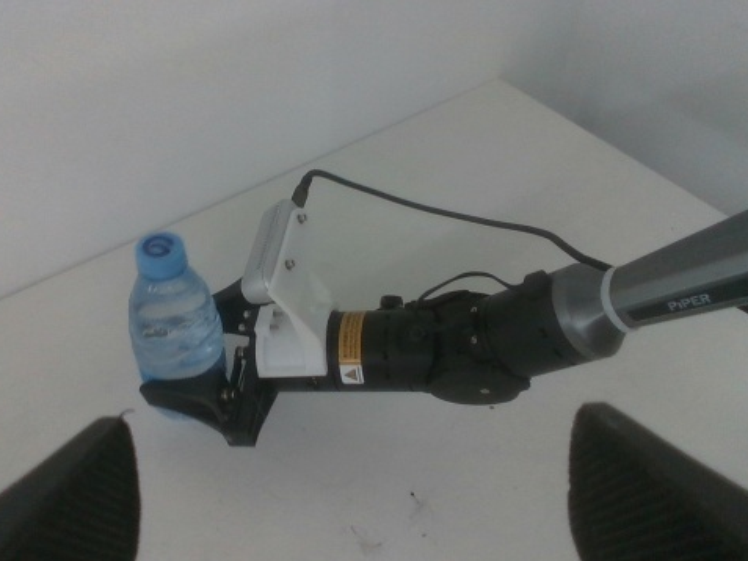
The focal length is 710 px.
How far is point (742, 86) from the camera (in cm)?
79.1
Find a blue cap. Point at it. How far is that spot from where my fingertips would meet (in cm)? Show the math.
Where the fingertips would meet: at (352, 465), depth ≈ 11.9 cm
Blue cap: at (160, 254), depth ≈ 44.7 cm
Ahead = object depth - fingertip depth = 44.7 - 11.9 = 32.8 cm
Right of the fingertips ≈ -11.0 cm
Down from the fingertips ≈ -4.8 cm
Distance = sqrt(ahead^2 + right^2 + down^2) = sqrt(32.8^2 + (-11.0)^2 + (-4.8)^2) = 34.9 cm
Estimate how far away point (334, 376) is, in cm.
46.0
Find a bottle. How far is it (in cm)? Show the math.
Location: (177, 336)
Edges: (160, 234), (183, 376)
Apparent size = sqrt((183 - 160)^2 + (376 - 234)^2) = 144 px
Actual size ≈ 10.0 cm
Distance = focal length * actual size / apparent size = 710 * 10.0 / 144 = 49.3 cm
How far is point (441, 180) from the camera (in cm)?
78.4
